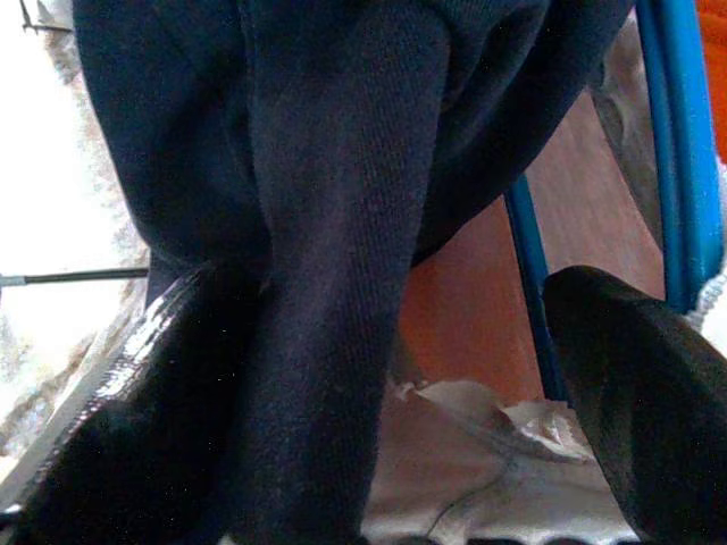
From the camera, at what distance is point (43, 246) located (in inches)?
31.30

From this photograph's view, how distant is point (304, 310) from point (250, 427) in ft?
0.061

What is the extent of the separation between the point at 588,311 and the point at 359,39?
0.197ft

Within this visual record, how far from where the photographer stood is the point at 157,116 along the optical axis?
0.095 metres

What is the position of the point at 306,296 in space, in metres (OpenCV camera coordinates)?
(-0.008, 0.005, 0.066)

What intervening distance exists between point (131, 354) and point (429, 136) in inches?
2.00

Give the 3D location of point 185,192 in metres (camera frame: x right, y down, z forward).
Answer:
(-0.040, -0.016, 0.106)

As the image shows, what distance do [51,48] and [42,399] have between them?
0.780 m

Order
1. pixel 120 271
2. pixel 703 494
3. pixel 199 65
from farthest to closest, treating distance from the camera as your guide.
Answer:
pixel 120 271 → pixel 199 65 → pixel 703 494

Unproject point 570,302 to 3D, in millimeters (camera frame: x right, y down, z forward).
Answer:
(41, 8, 89)

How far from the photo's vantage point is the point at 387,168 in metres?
0.062

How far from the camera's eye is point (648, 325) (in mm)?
70

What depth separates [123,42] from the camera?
8.7cm

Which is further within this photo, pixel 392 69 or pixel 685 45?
pixel 685 45

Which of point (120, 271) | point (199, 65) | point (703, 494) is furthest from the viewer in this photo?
point (120, 271)

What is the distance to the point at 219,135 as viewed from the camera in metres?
0.098

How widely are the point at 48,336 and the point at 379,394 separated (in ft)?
2.732

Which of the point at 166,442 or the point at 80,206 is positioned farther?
the point at 80,206

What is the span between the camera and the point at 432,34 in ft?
0.206

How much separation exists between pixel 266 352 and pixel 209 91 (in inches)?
2.18

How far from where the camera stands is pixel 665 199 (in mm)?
111

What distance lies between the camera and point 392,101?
6.2 centimetres

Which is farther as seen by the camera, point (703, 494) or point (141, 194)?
point (141, 194)
